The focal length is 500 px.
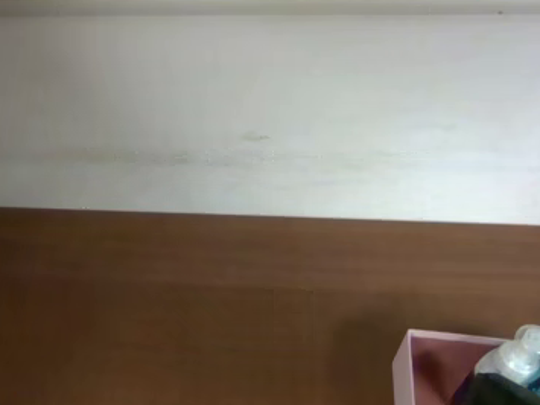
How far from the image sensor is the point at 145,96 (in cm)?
70.4

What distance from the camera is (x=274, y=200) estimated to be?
84.8 cm

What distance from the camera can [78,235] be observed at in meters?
0.837

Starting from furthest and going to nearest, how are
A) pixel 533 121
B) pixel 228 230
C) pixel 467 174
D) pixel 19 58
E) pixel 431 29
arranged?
pixel 228 230 → pixel 467 174 → pixel 533 121 → pixel 19 58 → pixel 431 29

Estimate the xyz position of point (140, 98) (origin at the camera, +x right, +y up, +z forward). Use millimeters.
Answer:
(-187, 149, 706)

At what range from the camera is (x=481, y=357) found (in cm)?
61.9

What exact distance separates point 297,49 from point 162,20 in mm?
174

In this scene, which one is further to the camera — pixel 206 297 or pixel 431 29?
pixel 206 297

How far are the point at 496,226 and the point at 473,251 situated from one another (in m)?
0.079

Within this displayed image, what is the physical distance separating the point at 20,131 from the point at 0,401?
0.401 meters

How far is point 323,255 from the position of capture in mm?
810

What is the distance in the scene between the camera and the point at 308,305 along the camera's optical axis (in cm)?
74.3

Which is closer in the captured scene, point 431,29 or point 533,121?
point 431,29

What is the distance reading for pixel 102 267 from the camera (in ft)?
2.588

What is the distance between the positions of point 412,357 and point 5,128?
68.6 cm

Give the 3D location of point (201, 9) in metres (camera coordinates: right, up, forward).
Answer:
(-0.085, 0.234, 0.611)

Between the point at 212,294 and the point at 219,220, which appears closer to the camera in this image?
the point at 212,294

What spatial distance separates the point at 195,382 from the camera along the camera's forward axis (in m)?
0.653

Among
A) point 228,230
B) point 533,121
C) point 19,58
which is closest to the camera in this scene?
point 19,58

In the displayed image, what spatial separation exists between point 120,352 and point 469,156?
23.13 inches

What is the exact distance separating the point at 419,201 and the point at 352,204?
0.109 meters

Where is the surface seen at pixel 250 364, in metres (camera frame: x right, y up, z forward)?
(-0.028, -0.225, 0.673)

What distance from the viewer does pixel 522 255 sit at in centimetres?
82.0
